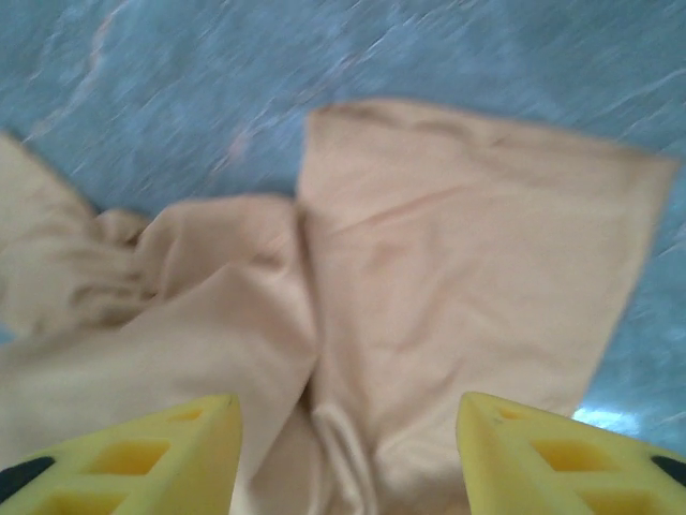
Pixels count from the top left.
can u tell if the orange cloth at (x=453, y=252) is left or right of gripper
right
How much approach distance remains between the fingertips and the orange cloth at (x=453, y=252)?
about 9.2 cm
